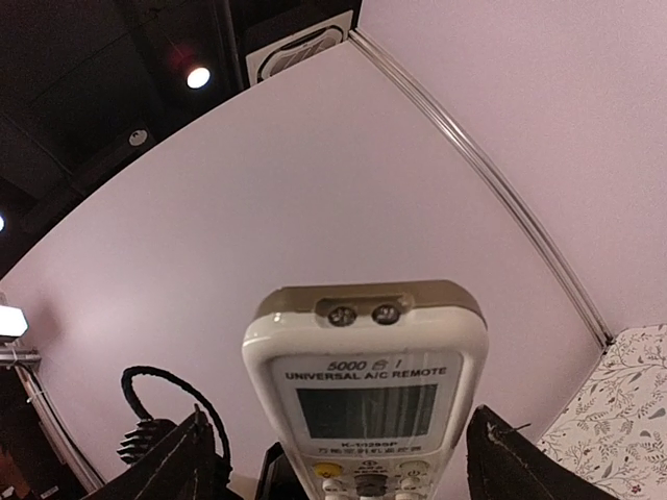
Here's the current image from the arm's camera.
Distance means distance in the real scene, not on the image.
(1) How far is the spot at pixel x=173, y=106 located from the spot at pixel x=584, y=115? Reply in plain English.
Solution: It comes to 2.60 metres.
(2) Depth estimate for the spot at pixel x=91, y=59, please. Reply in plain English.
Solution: 1.64 metres from the camera.
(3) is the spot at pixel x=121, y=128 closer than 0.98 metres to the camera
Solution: No
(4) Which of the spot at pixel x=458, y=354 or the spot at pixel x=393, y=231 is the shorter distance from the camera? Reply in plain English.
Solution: The spot at pixel x=458, y=354 is in front.
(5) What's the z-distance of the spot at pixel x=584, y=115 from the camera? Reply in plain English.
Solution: Roughly 0.44 metres from the viewpoint.
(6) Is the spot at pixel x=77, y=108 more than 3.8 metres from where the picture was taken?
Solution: No
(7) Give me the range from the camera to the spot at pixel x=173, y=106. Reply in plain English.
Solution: I'd estimate 2.31 metres.
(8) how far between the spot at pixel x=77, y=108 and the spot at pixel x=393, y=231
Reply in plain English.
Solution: Best guess: 2.28 metres.
